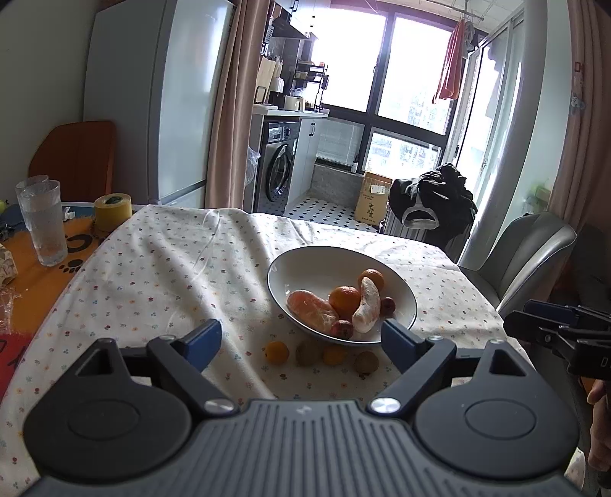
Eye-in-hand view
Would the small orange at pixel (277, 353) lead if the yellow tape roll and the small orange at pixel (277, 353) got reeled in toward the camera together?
yes
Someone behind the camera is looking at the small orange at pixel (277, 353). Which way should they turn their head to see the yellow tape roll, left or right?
left
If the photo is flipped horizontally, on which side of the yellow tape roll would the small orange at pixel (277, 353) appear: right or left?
left
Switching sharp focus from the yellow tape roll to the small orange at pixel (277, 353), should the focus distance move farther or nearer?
nearer
